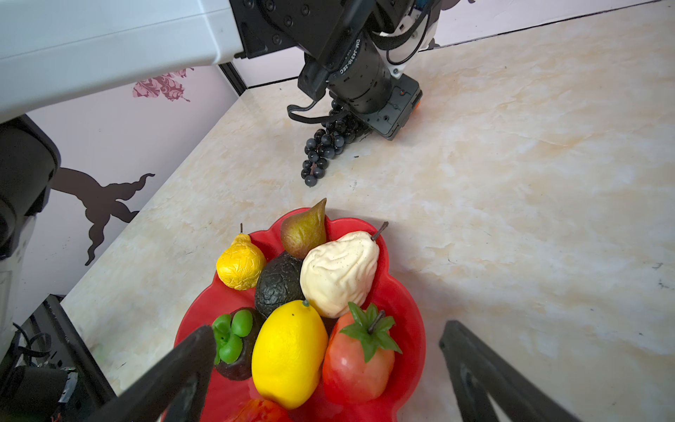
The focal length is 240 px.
Taking 50 mm as the threshold, is the spot at (462, 327) beyond it from the camera? Write 1 for yes and 0 for no.
1
Can you tell how far the spot at (65, 43) is from the camera?
About 143 mm.
Where along the depth axis is the spot at (397, 147), counting from the camera?
About 366 mm.
